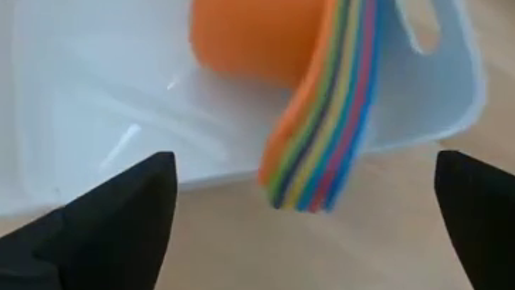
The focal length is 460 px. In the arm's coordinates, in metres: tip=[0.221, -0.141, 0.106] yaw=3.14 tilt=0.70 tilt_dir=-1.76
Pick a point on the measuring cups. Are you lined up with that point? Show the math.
Measuring cups: at (292, 31)
Where the gripper would land, going straight down: (269, 192)
Gap right in the image: about 0.010 m
Gap up in the image: about 0.061 m
Image right, in the arm's axes = (cos(yaw), sin(yaw)) = (cos(3.14), sin(3.14)) = (-1.000, 0.002)
Image up, in the arm's axes = (-sin(yaw), cos(yaw)) = (-0.002, -1.000)
Move = gap right * image right + gap up * image up = 0.010 * (-1.000, 0.002) + 0.061 * (-0.002, -1.000) = (-0.010, -0.061) m
Goal = tip + move = (0.221, -0.141) + (-0.010, -0.061) = (0.211, -0.202) m
Length of the move = sqrt((-0.010)^2 + (-0.061)^2) = 0.062 m
Lined up (within 0.02 m)? 0.062 >= 0.02, so no
